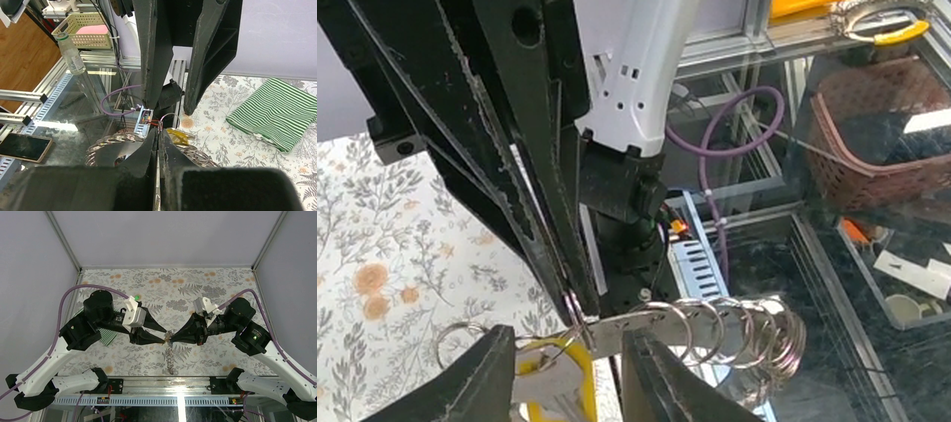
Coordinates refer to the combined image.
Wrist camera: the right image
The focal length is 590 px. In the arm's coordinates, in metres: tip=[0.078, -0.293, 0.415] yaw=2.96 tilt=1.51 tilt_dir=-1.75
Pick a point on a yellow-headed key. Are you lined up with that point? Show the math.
Yellow-headed key: at (553, 401)
Going straight down, the gripper lands at: (575, 387)
Gap right in the picture ≈ -0.008 m
Gap up in the picture ≈ 0.000 m
Picture right, in the arm's axes = (cos(yaw), sin(yaw)) = (cos(2.96), sin(2.96)) = (-0.984, 0.181)
Picture up, in the arm's axes = (-sin(yaw), cos(yaw)) = (-0.181, -0.984)
Move = gap right * picture right + gap up * picture up = -0.008 * (-0.984, 0.181) + 0.000 * (-0.181, -0.984) = (0.008, -0.001) m
New position = tip + move = (0.078, -0.293) + (0.008, -0.001) = (0.086, -0.294) m
Distance to move = sqrt(0.008^2 + (-0.001)^2) = 0.008 m
Lined up (within 0.02 m)? 0.008 < 0.02, so yes
